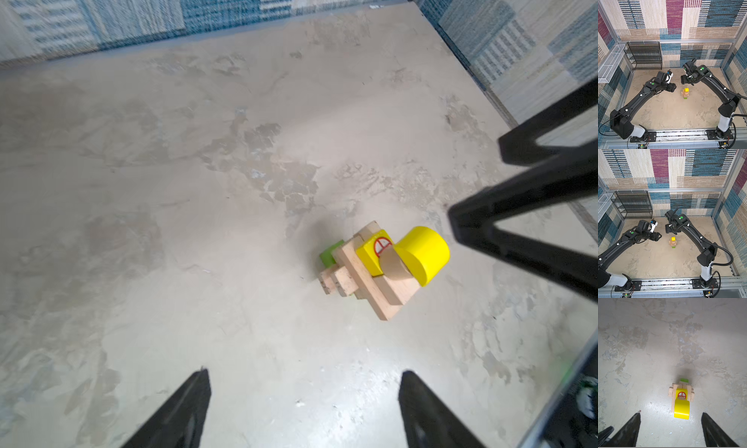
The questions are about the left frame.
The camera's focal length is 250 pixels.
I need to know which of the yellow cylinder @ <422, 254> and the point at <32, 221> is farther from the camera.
point at <32, 221>
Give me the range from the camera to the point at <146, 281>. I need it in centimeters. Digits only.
29.3
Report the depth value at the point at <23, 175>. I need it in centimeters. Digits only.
29.7
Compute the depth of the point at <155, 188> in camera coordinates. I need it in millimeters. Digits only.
325
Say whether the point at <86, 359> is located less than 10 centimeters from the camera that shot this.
No.
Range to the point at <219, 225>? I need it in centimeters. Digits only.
32.8
